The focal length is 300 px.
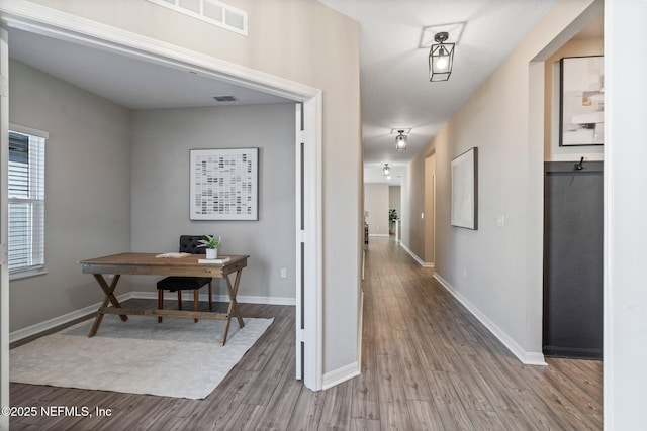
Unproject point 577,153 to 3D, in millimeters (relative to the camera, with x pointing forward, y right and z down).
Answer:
(2428, 2080, -504)

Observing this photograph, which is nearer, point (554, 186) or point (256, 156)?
point (554, 186)

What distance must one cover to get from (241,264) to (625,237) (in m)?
2.84

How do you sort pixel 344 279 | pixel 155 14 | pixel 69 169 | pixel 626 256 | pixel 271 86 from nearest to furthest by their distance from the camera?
pixel 626 256
pixel 155 14
pixel 271 86
pixel 344 279
pixel 69 169

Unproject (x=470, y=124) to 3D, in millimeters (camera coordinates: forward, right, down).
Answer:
(3680, 1824, -1128)

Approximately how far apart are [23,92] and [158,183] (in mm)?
1616

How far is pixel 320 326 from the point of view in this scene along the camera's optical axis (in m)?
2.07

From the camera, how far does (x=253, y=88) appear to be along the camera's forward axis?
1889mm

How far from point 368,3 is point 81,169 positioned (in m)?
3.64

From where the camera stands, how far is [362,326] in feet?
10.6

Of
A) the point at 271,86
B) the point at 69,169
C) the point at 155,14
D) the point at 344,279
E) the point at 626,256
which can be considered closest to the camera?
the point at 626,256

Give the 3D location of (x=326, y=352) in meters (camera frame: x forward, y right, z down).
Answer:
(2.11, 0.02, 0.98)

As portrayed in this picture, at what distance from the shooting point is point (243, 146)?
160 inches

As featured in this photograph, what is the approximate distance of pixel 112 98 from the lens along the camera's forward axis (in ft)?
12.6

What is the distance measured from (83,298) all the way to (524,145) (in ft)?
16.1

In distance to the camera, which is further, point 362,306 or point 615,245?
point 362,306

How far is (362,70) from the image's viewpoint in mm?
3004

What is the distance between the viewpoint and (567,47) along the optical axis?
7.93ft

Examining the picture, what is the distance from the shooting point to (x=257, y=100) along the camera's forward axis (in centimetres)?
388

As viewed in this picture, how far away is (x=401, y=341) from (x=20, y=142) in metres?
4.23

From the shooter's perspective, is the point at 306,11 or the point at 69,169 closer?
the point at 306,11

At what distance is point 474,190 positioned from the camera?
11.3 feet

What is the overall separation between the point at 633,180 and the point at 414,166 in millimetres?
6928
